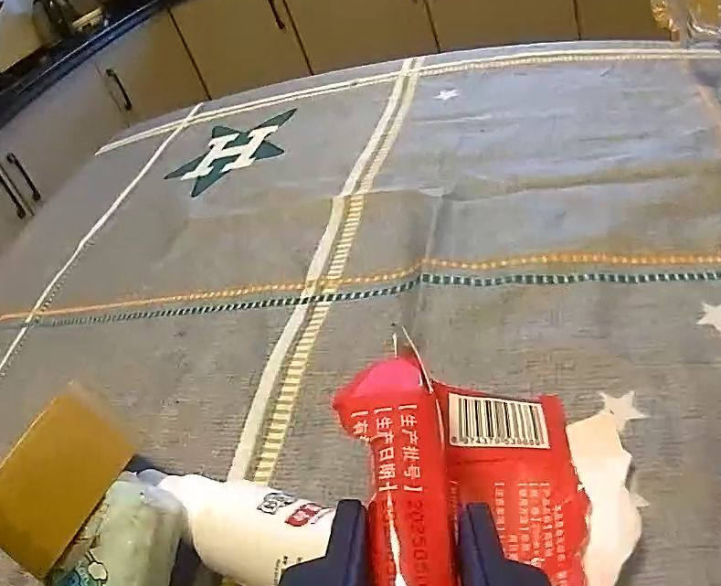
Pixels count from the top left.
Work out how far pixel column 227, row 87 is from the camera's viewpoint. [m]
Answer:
1.609 metres
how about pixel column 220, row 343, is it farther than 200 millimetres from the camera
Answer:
yes
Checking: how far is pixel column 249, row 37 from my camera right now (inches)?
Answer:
57.9 inches
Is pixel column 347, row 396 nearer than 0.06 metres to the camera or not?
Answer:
no
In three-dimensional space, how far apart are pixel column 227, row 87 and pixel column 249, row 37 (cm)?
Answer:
19.3 centimetres
